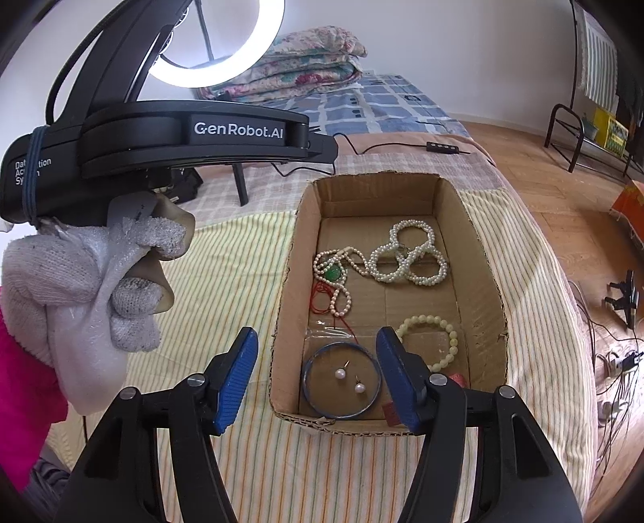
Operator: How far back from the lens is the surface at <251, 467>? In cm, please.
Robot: 16 centimetres.
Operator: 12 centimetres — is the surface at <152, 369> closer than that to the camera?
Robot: Nope.
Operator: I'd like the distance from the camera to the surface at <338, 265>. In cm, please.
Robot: 27 centimetres.
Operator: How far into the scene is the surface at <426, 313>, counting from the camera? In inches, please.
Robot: 9 inches.
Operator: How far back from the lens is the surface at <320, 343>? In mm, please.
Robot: 223 millimetres.
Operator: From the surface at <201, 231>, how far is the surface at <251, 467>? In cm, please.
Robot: 34 centimetres.
